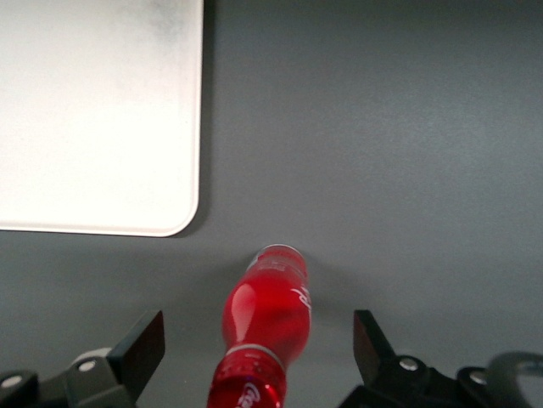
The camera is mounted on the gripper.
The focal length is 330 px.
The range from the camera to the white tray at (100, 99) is 29.6 cm.
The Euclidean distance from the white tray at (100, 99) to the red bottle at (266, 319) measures 25.8 cm.
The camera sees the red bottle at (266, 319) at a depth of 15.5 cm.
